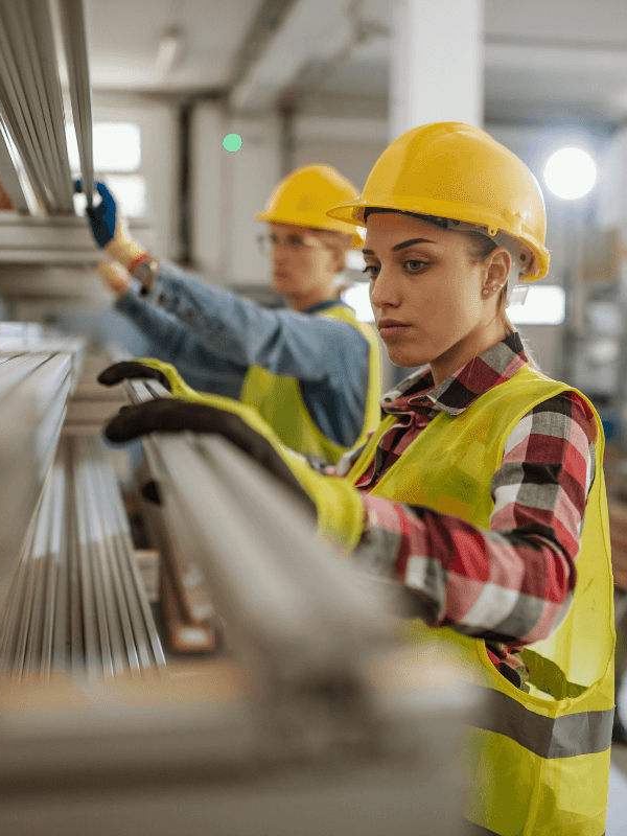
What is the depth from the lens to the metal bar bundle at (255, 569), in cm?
42.4
